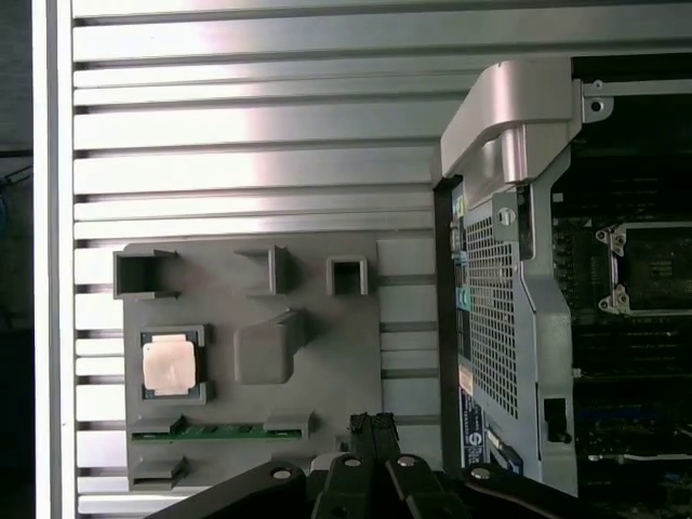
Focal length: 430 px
Guess how far the cpu at x=171, y=362 is from the lens.
a. 15.5 cm b. 34.9 cm c. 23.3 cm d. 52.4 cm
b

Along the camera's optical axis, how much farther is the green memory stick at x=217, y=431 than the spot at x=547, y=115?
a. 14.9 cm b. 7.4 cm
a

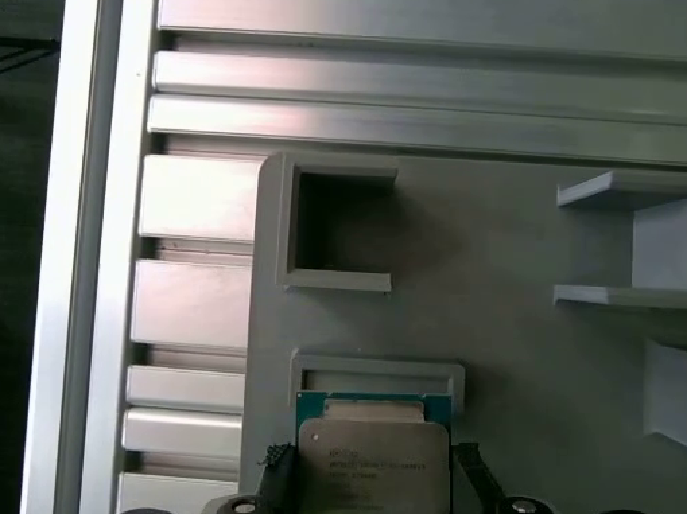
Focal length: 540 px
Guess how far the cpu at x=375, y=479 is from the lens.
a. 15.1 cm b. 6.9 cm
a

